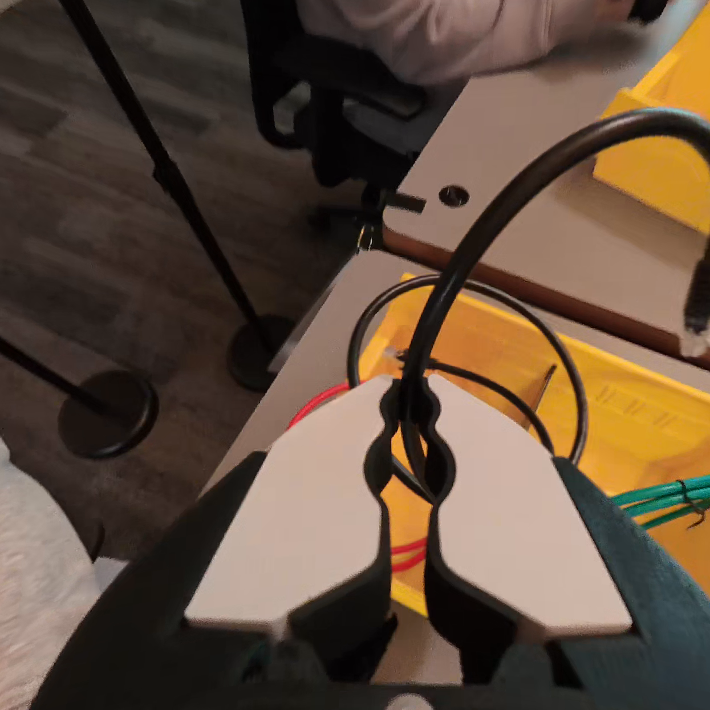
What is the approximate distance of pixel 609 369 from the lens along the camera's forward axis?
31.5cm

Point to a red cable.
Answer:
[320,401]

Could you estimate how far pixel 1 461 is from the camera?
1.241ft

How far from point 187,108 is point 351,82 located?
4.656 feet

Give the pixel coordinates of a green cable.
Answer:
(705,490)

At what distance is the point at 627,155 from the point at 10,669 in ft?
2.16

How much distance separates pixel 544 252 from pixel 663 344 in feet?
0.51

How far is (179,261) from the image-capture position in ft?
5.00

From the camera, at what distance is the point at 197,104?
189.6 cm

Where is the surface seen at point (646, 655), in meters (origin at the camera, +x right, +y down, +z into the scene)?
(0.039, 0.040, 0.053)

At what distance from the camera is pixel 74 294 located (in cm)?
149.7

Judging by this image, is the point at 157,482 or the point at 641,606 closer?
the point at 641,606

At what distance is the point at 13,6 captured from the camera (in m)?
2.31

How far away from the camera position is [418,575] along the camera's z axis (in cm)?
33.9

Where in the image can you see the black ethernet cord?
(563, 155)

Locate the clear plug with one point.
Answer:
[698,329]

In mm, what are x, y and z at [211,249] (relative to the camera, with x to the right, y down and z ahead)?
(-263, -194, 955)

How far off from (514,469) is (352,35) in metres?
0.81

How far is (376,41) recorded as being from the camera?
0.66m
